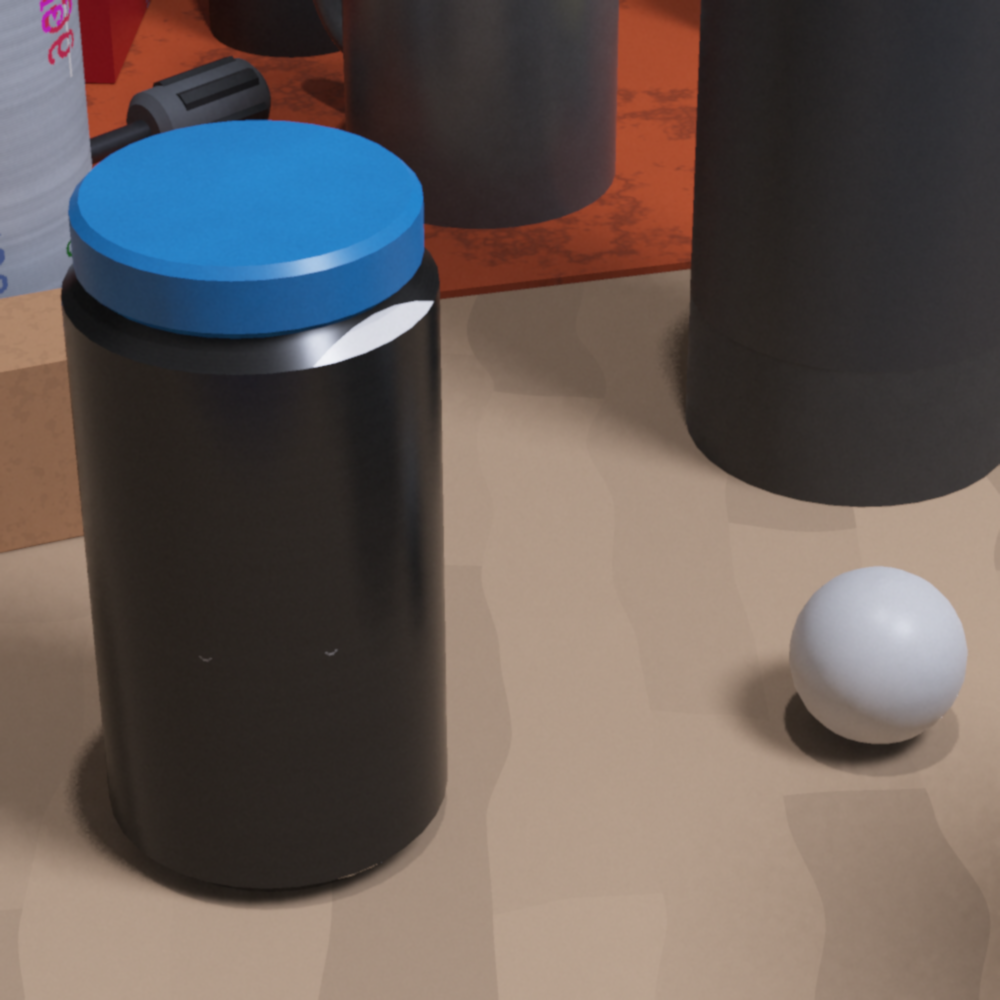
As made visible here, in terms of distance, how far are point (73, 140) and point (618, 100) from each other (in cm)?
25.8

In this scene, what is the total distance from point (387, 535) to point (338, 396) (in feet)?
0.121

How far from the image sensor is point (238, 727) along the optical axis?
1.840 ft

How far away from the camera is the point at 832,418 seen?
707 mm

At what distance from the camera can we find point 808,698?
0.623 metres

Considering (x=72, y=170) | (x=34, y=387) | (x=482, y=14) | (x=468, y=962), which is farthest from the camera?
(x=482, y=14)

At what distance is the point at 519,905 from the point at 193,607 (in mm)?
99

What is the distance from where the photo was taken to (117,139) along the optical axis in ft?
2.849

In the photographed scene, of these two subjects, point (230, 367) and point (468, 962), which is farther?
point (468, 962)

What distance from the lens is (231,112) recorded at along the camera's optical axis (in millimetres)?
886

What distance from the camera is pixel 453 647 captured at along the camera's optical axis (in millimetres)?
667

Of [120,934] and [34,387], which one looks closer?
[120,934]

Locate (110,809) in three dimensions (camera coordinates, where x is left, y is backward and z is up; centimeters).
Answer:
(8.6, -61.5, -6.8)

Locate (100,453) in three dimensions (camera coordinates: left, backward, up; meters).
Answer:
(0.078, -0.542, 0.009)

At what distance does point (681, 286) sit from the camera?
82.3 centimetres

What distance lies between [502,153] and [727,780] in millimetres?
276

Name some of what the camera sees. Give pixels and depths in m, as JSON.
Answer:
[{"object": "jar", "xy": [261, 498], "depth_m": 0.532}]

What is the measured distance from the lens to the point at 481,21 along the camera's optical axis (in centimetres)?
81.4
